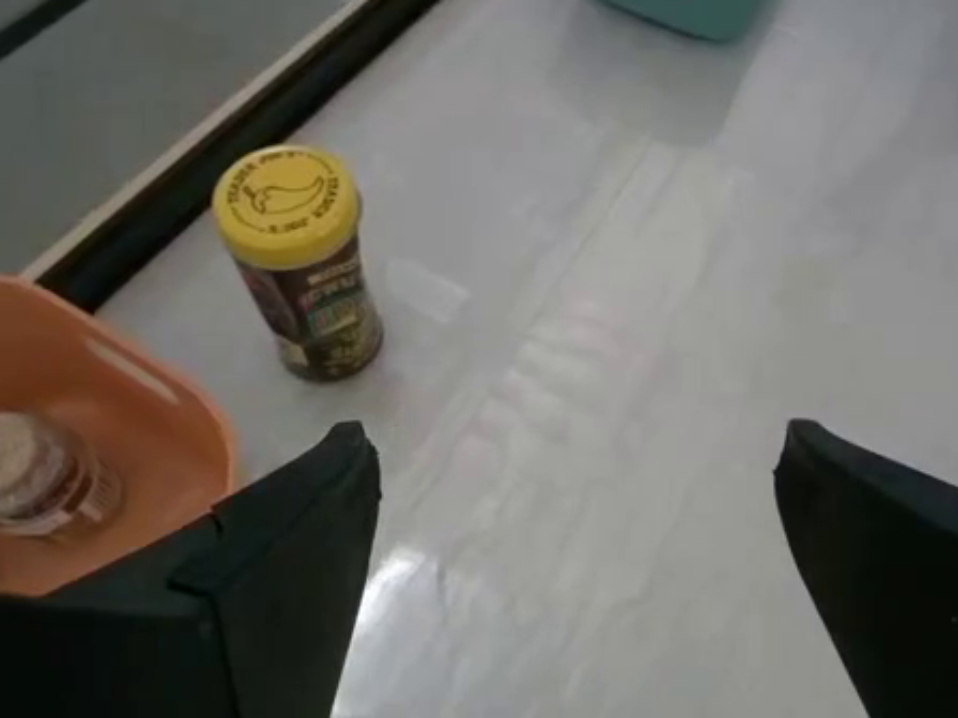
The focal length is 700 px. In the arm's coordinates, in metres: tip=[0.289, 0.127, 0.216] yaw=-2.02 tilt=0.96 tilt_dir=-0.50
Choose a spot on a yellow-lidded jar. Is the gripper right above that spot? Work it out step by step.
Yellow-lidded jar: pixel (303, 262)
Going straight down, the gripper lands at: (506, 679)
Gap right in the image: about -0.078 m
Gap up in the image: about 0.115 m
Image right, in the arm's axes = (cos(yaw), sin(yaw)) = (cos(-2.02), sin(-2.02)) = (-0.434, -0.901)
Image up, in the arm's axes = (-sin(yaw), cos(yaw)) = (0.901, -0.434)
Move = gap right * image right + gap up * image up = -0.078 * (-0.434, -0.901) + 0.115 * (0.901, -0.434) = (0.137, 0.020) m
New position = tip + move = (0.289, 0.127) + (0.137, 0.020) = (0.426, 0.147) m
Distance to move = sqrt(0.137^2 + 0.020^2) = 0.138 m
Lined up (within 0.02 m)? 0.138 >= 0.02, so no
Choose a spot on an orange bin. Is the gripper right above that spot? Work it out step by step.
Orange bin: pixel (121, 386)
Going straight down, the gripper lands at: (506, 679)
Gap right in the image: about -0.160 m
Gap up in the image: about 0.099 m
Image right, in the arm's axes = (cos(yaw), sin(yaw)) = (cos(-2.02), sin(-2.02)) = (-0.434, -0.901)
Image up, in the arm's axes = (-sin(yaw), cos(yaw)) = (0.901, -0.434)
Move = gap right * image right + gap up * image up = -0.160 * (-0.434, -0.901) + 0.099 * (0.901, -0.434) = (0.159, 0.101) m
New position = tip + move = (0.289, 0.127) + (0.159, 0.101) = (0.448, 0.228) m
Distance to move = sqrt(0.159^2 + 0.101^2) = 0.188 m
Lined up (within 0.02 m)? 0.188 >= 0.02, so no
